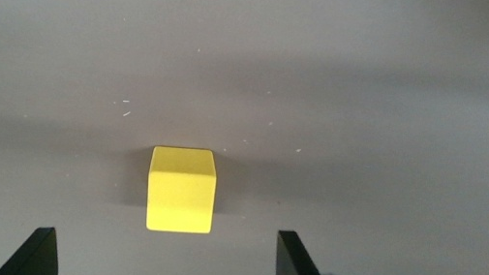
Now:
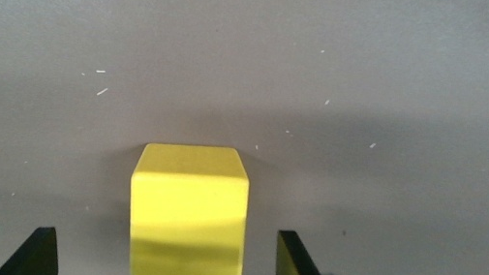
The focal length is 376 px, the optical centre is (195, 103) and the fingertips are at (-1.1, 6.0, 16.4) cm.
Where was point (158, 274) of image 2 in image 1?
[163, 228]
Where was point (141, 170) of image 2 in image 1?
[154, 170]
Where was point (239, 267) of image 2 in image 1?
[209, 225]
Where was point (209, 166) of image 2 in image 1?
[194, 166]
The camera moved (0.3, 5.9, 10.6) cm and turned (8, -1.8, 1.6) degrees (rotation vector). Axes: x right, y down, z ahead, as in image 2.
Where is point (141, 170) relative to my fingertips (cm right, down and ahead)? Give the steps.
Same point in image 1: (154, 170)
Lens distortion: small
With the camera's turn undone = (154, 170) rotated by (-8, 1.8, -1.6) degrees = (167, 227)
Parallax in y = 227 - 170 = 57 px
Pixels from centre = 227 - 103 = 124 px
Depth = (focal length * move down - pixels from centre * move ahead) / parallax = (376 * 5.9 - 124 * 10.6) / 57 = (2218.4 - 1314.4) / 57 = 904 / 57 = 15.9 cm
Right of the camera = (x - centre x) * depth / focal length = (141 - 195) * 15.9 / 376 = -2.3 cm
Down from the camera = (y - centre y) * depth / focal length = (170 - 103) * 15.9 / 376 = 2.8 cm
Offset = (right, down, depth) - fingertips = (-2.3, 2.8, 15.9) - (-1.1, 6.0, 16.4) = (-1.2, -3.2, -0.5) cm
Would the fingertips close on that exact spot? no
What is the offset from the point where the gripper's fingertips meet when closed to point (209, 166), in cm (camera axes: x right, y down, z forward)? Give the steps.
Same point in image 1: (194, 166)
Lens distortion: small
With the camera's turn undone = (194, 166) rotated by (-8, 1.8, -1.6) degrees = (209, 222)
Parallax in y = 222 - 166 = 56 px
Pixels from centre = 222 - 103 = 119 px
Depth = (focal length * move down - pixels from centre * move ahead) / parallax = (376 * 5.9 - 119 * 10.6) / 56 = (2218.4 - 1261.4) / 56 = 957 / 56 = 17.1 cm
Right of the camera = (x - centre x) * depth / focal length = (209 - 195) * 17.1 / 376 = 0.6 cm
Down from the camera = (y - centre y) * depth / focal length = (166 - 103) * 17.1 / 376 = 2.9 cm
Offset = (right, down, depth) - fingertips = (0.6, 2.9, 17.1) - (-1.1, 6.0, 16.4) = (1.7, -3.1, 0.7) cm
Would the fingertips close on that exact spot? no
